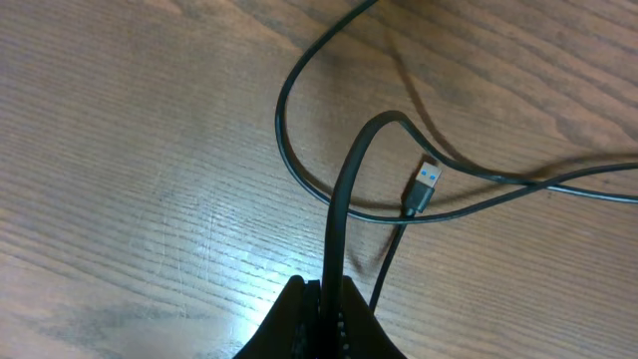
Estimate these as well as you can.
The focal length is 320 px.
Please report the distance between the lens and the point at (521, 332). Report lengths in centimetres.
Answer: 22.8 cm
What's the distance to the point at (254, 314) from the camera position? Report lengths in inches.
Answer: 8.6 in
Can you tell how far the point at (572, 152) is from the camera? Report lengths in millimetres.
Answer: 209 mm
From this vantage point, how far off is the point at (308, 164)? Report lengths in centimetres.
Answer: 20.4 cm
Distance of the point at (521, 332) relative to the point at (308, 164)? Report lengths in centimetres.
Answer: 19.3 cm
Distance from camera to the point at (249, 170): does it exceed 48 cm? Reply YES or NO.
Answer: NO
